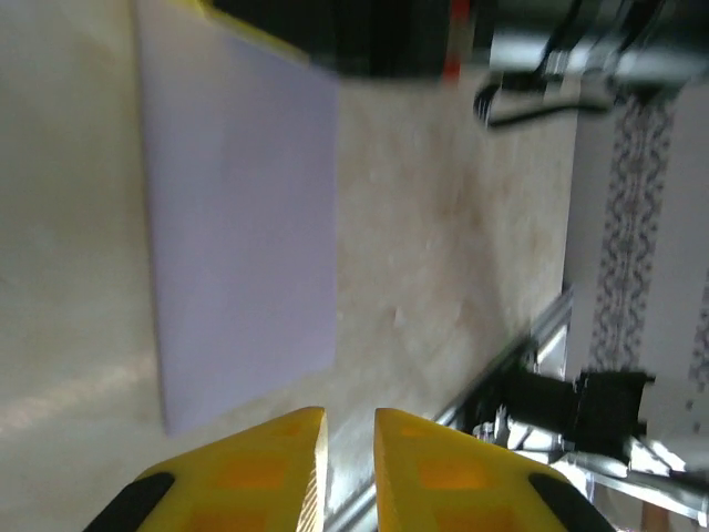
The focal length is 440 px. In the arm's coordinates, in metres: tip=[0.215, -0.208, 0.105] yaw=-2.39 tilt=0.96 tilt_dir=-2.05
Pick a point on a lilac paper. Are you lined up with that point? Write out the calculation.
Lilac paper: pixel (239, 121)
Spot straight below the gripper: (132, 339)
Offset right in the picture: about 0.048 m
Offset up in the picture: about 0.077 m
Picture right, in the arm's axes = (cos(yaw), sin(yaw)) = (cos(-2.39), sin(-2.39)) = (-0.731, -0.683)
Picture up, in the arm's axes = (-sin(yaw), cos(yaw)) = (0.683, -0.731)
Move = offset right * picture right + offset up * picture up = 0.048 * (-0.731, -0.683) + 0.077 * (0.683, -0.731) = (0.018, -0.089) m
Goal = tip + move = (0.215, -0.208) + (0.018, -0.089) = (0.233, -0.297) m
Length of the move = sqrt(0.018^2 + (-0.089)^2) = 0.091 m
Lined up (within 0.02 m)? 0.091 >= 0.02, so no
